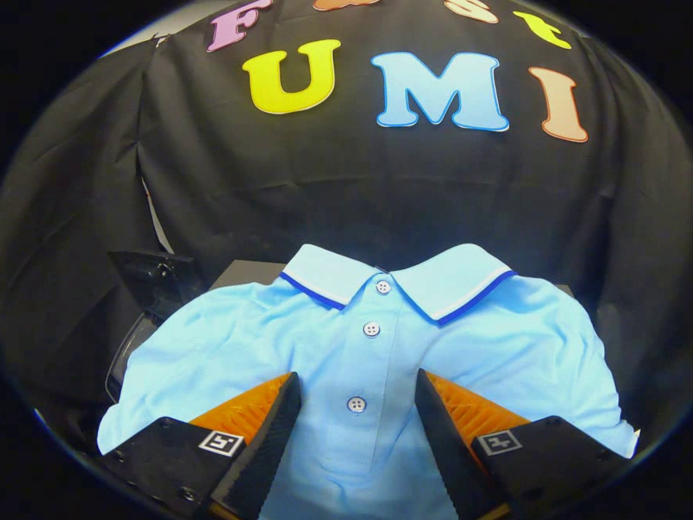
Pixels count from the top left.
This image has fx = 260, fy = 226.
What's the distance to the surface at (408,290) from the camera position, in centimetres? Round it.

18

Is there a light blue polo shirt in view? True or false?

true

